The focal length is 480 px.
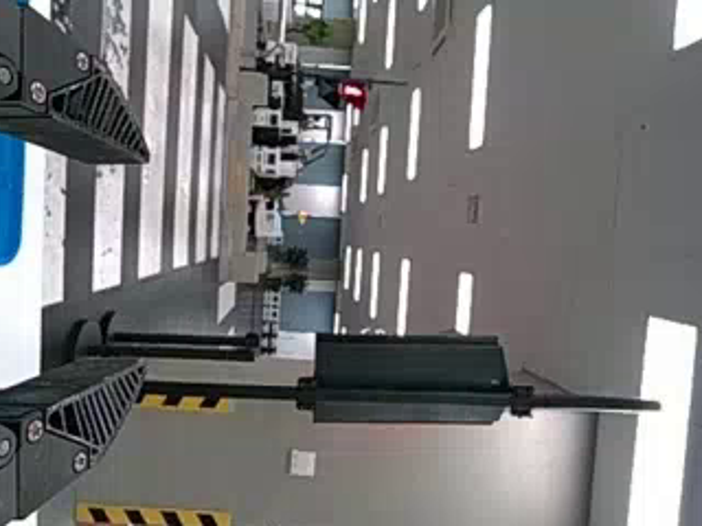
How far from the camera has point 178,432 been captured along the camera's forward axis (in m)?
2.306

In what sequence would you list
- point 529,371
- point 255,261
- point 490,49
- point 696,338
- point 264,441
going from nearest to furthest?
point 696,338 → point 264,441 → point 529,371 → point 490,49 → point 255,261

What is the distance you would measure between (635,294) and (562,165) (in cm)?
102.2

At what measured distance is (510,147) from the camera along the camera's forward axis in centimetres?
379.8

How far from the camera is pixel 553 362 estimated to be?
3.030m

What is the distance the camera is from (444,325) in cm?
502.6

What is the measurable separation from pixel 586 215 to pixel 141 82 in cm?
281.8

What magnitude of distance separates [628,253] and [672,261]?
283mm

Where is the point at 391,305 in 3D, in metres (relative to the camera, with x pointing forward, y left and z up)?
(7.284, -0.594, -0.650)

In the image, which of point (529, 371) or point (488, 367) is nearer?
point (488, 367)

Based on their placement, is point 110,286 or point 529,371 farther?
point 529,371

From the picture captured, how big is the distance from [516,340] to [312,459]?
1.815m

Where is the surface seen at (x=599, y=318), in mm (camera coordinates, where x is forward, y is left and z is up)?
(2618, -1303, -296)

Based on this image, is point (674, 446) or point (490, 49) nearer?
point (674, 446)

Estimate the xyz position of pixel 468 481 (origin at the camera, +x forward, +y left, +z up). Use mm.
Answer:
(2511, -600, -1131)

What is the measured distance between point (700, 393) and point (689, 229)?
2.159ft

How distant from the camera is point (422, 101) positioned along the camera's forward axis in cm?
649.1

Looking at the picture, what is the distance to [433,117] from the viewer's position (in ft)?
19.398

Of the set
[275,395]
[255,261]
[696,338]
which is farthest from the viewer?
[255,261]

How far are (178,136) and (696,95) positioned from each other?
3.437 meters

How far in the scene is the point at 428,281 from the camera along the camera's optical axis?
18.576ft

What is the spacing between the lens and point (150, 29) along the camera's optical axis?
303.2 centimetres

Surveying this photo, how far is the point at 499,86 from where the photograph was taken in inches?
160.52
